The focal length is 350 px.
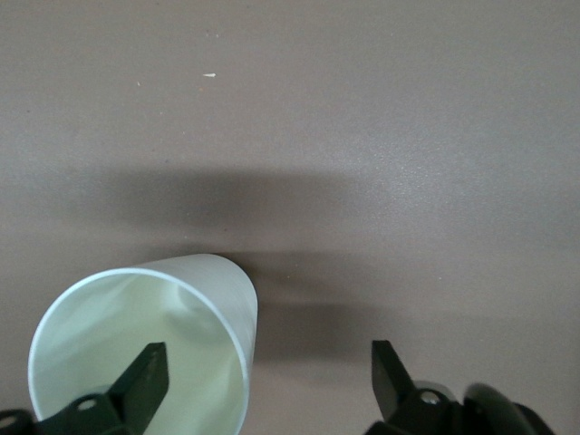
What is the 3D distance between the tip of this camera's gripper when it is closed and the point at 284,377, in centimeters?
4.3

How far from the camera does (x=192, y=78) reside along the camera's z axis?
18.5 cm

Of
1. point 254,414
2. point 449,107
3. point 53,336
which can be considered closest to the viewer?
point 53,336

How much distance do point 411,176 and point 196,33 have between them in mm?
135

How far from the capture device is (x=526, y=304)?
18.3cm

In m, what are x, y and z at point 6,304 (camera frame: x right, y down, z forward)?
(-0.167, 0.050, 0.203)

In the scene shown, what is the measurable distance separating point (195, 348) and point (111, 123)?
5.16 inches

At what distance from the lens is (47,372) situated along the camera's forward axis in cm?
12.2

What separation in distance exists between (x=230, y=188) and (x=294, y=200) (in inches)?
1.39

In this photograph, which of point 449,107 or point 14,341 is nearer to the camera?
point 449,107

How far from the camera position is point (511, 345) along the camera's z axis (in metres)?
0.18

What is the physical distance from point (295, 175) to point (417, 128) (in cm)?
6.7

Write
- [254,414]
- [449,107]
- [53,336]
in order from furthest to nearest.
[254,414] → [449,107] → [53,336]

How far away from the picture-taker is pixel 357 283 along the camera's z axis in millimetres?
188

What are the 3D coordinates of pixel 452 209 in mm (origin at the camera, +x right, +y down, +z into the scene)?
(83, -5, 181)

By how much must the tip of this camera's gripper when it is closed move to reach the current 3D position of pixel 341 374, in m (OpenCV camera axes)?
(0.038, 0.026, 0.029)

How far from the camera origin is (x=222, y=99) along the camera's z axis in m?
0.18

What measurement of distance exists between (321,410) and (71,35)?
0.810ft

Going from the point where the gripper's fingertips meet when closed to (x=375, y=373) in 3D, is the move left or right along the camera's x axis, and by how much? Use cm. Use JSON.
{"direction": "right", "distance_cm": 4.5}

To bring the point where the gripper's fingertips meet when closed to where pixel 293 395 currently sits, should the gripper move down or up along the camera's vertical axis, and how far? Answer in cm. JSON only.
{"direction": "down", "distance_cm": 3.9}

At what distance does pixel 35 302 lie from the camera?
0.20 meters

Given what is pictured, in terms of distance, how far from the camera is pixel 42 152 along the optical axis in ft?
0.64

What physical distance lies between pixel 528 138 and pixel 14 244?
28.6cm

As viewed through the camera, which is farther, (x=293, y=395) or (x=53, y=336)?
(x=293, y=395)

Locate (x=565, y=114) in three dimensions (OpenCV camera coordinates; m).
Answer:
(0.137, -0.052, 0.174)

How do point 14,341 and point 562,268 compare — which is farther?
point 14,341

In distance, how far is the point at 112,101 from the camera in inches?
7.44
